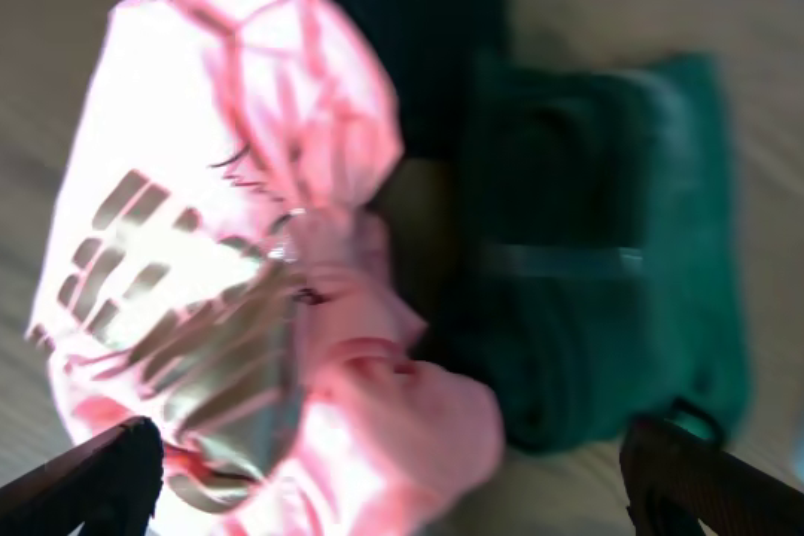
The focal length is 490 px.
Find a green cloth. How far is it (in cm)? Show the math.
Position in the image: (591, 319)
Edges: (583, 73), (588, 439)
Span in the image = √((588 − 583)² + (439 − 73)²) = 366 px
Real span ≈ 15.0 cm
Distance from the camera = focal length × real span / span in the image = 490 × 15.0 / 366 = 20.1 cm
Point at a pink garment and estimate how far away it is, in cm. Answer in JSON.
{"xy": [237, 146], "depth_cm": 17.7}
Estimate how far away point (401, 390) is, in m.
0.170
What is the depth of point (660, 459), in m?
0.083
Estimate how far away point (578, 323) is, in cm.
18.7
